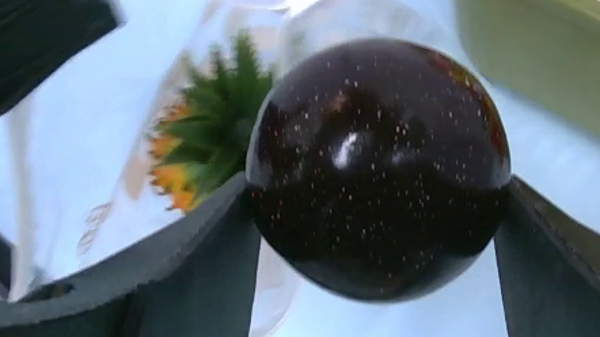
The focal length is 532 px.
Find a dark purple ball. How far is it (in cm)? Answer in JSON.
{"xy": [376, 166], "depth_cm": 11.4}
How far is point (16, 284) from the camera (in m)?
0.452
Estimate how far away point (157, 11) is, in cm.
56.7
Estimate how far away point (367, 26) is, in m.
0.518
